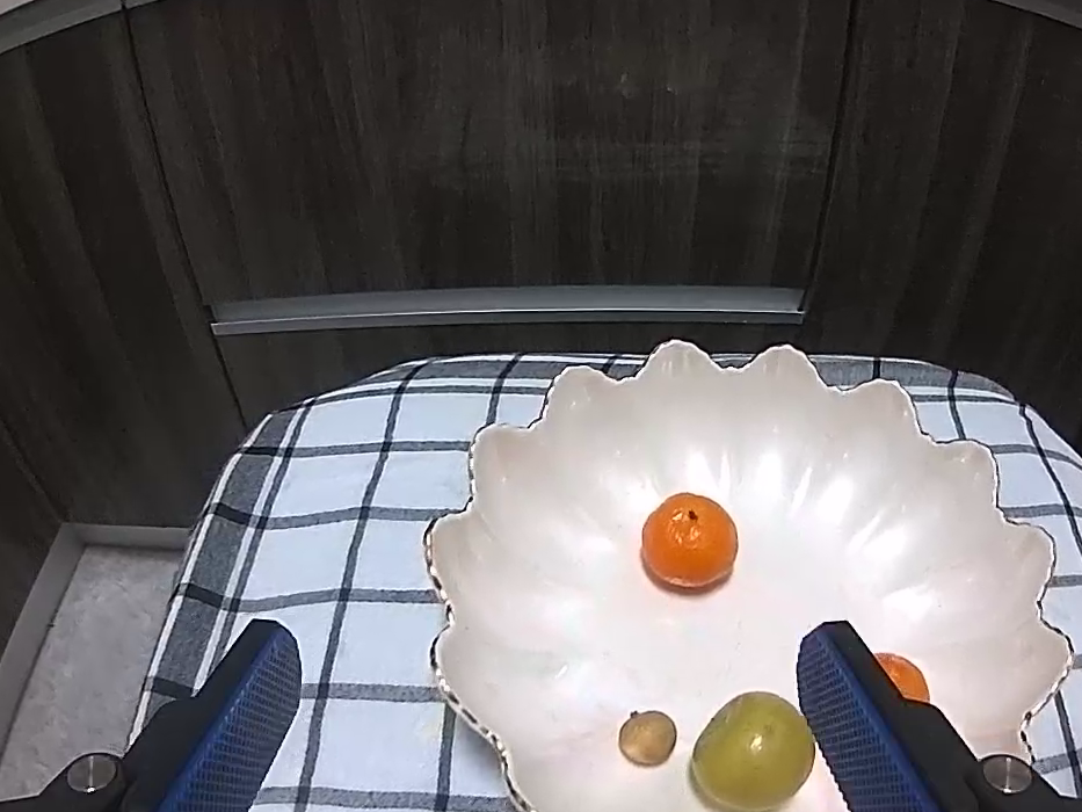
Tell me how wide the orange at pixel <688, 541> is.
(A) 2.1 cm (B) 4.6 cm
(B) 4.6 cm
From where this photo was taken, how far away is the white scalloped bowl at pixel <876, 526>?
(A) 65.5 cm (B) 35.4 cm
(B) 35.4 cm
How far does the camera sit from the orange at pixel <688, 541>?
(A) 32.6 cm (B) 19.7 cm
(A) 32.6 cm
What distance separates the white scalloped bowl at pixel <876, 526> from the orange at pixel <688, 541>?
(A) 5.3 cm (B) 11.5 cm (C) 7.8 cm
(B) 11.5 cm
